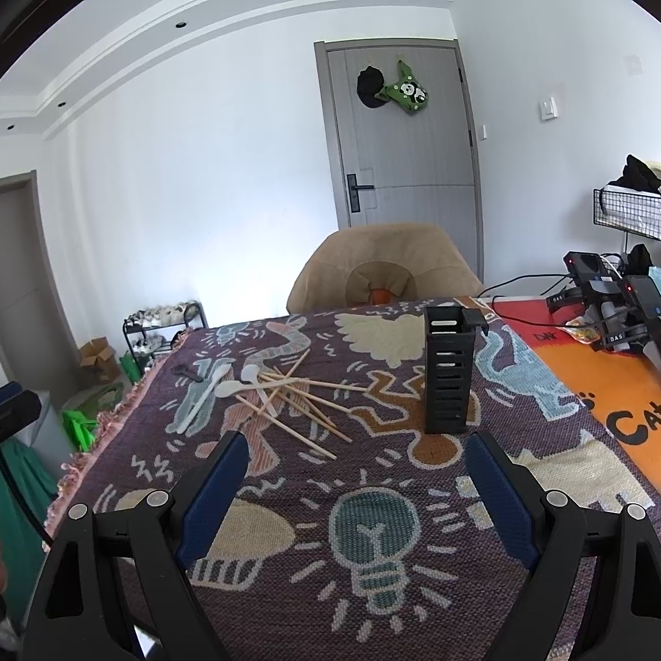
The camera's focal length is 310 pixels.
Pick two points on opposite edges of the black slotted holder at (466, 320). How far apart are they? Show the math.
Real span ≈ 14.1 cm
Opposite edges: (456, 305), (456, 433)
Span in the image = 433 - 305 = 128 px
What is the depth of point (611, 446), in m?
0.240
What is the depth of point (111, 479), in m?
0.290
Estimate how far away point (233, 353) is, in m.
0.576
